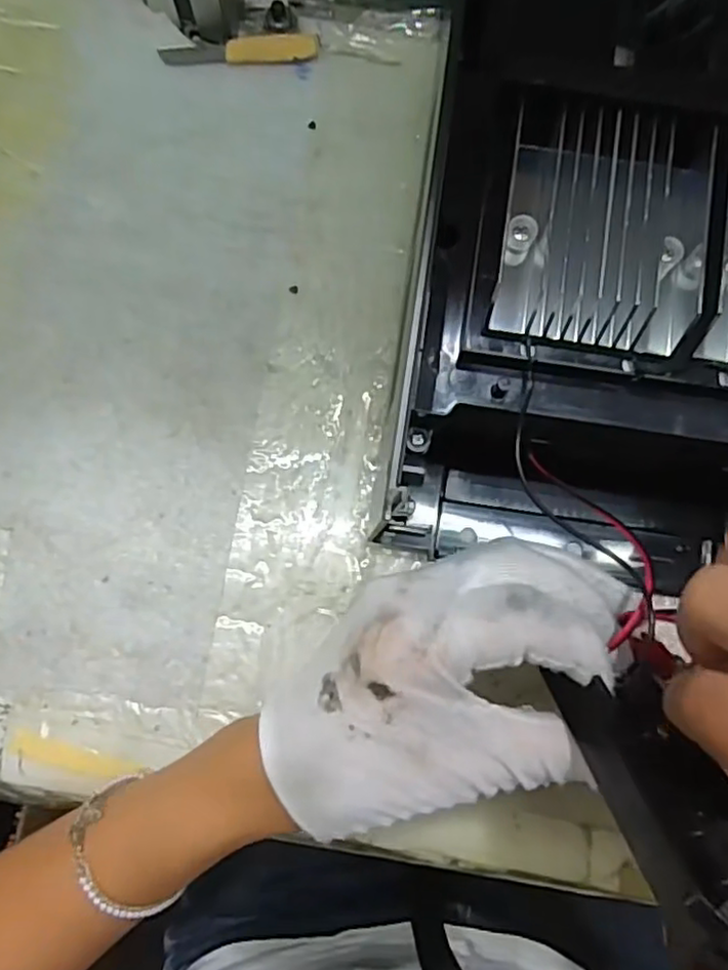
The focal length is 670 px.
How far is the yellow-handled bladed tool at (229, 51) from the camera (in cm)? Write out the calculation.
Opposite edges: (158, 54), (320, 47)
Real size across the line of sight ≈ 8.4 cm
Size in the image = √((320 - 158)² + (54 - 47)²) = 162 px
Depth = focal length × real size / size in the image = 670 × 8.4 / 162 = 34.7 cm
